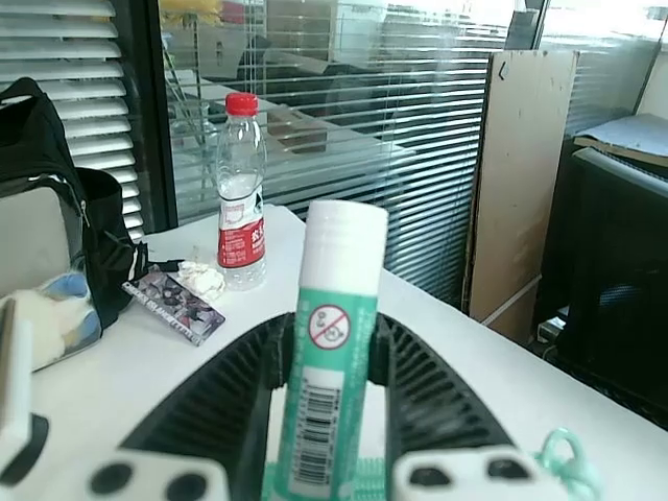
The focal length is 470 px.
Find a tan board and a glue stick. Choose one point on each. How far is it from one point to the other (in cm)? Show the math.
Tan board: pixel (529, 82), depth ~ 106.2 cm
Glue stick: pixel (347, 232), depth ~ 12.7 cm
Offset across the image ~ 55.6 cm
Depth offset = 106.2 - 12.7 = 93.5 cm
Straight-line distance = sqrt(offset across the image**2 + depth offset**2) = sqrt(55.6**2 + 93.5**2) = 108.8 cm
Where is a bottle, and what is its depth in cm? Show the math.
Location: (242, 150)
Opposite edges: (241, 93), (241, 289)
Span in the image = 289 - 93 = 196 px
Physical span ~ 21.9 cm
Depth = focal length * physical span / span in the image = 470 * 21.9 / 196 = 52.5 cm
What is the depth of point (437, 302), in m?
0.566
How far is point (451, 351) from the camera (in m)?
0.493
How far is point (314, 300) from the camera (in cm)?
12.9
